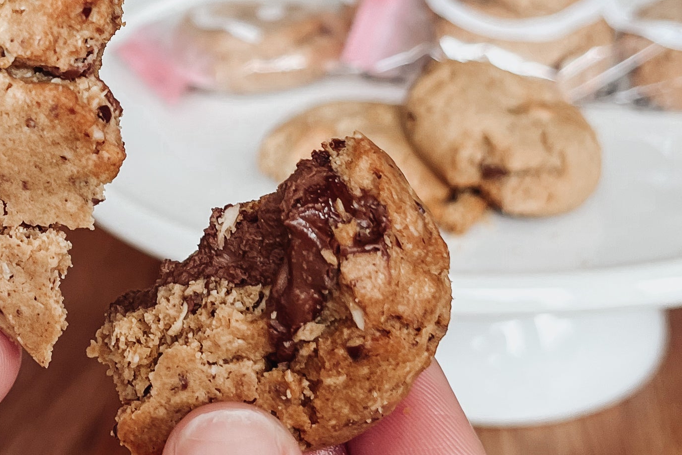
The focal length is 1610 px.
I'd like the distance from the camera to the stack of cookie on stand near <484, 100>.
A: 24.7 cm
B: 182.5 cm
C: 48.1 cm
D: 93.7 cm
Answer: C
